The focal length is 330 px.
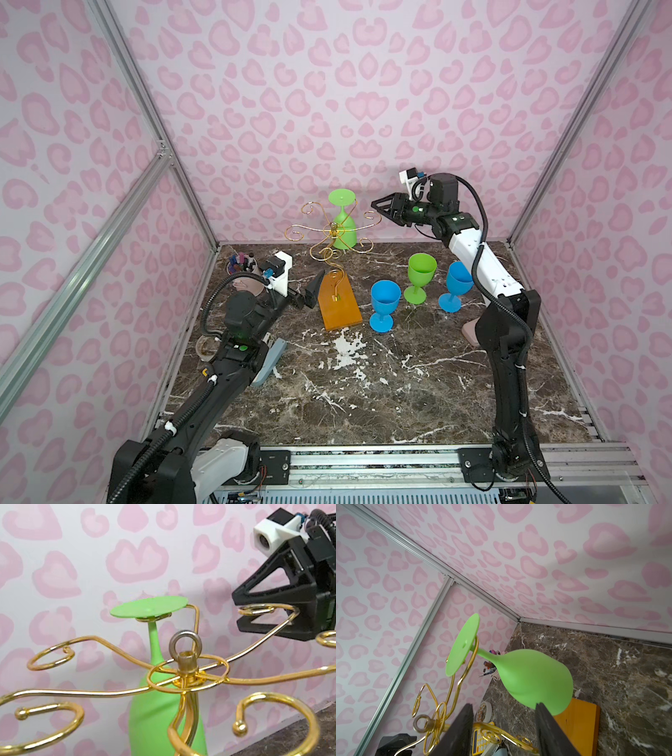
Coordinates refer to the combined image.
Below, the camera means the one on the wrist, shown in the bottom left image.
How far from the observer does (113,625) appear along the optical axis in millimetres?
526

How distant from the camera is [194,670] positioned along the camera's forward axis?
215 millimetres

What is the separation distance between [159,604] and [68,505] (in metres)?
0.24

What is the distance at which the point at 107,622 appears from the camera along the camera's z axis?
1.708 feet

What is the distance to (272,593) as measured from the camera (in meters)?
0.31

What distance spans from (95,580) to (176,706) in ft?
0.82

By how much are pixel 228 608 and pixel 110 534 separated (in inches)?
9.69

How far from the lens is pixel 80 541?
487mm

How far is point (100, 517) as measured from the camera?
1.613 ft

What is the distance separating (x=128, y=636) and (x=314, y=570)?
0.32m

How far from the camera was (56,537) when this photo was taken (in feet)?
1.55

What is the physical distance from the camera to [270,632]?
331mm

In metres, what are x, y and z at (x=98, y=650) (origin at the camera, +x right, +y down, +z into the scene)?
(-0.103, 0.030, 0.521)

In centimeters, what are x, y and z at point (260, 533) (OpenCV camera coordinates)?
(11.2, -10.8, 38.2)

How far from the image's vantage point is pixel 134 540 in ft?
1.70

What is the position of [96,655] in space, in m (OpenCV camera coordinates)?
(-0.106, 0.038, 0.522)

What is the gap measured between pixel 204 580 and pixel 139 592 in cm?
12.3
